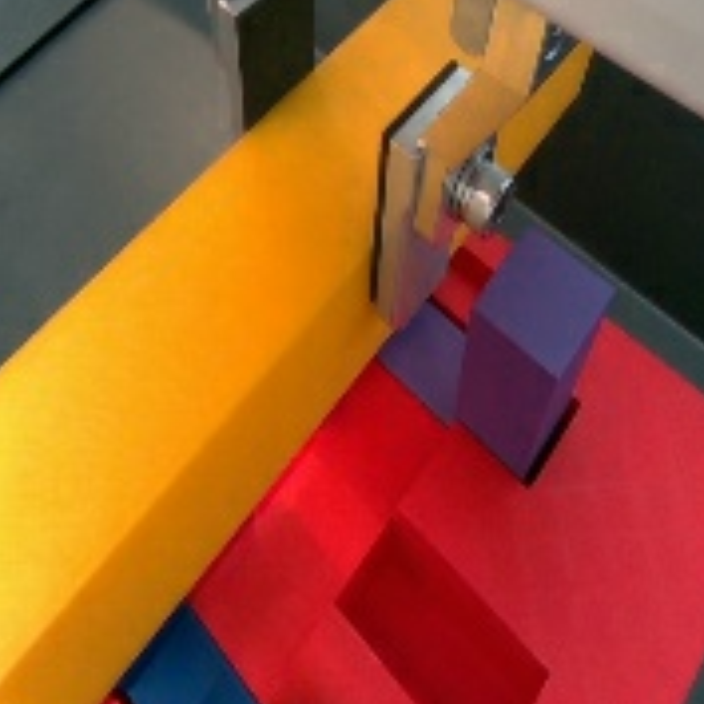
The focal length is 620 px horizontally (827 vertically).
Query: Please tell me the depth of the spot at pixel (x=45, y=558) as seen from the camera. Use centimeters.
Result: Somewhere near 10.3 centimeters.
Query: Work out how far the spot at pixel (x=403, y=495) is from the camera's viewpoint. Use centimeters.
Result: Roughly 23.5 centimeters.
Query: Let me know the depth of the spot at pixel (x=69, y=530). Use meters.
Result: It's 0.106 meters away.
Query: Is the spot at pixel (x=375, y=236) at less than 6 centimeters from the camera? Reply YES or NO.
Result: NO
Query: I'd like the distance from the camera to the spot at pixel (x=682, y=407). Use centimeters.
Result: It's 23.2 centimeters away.
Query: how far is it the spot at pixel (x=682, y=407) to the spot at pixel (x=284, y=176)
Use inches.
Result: They're about 6.5 inches apart.
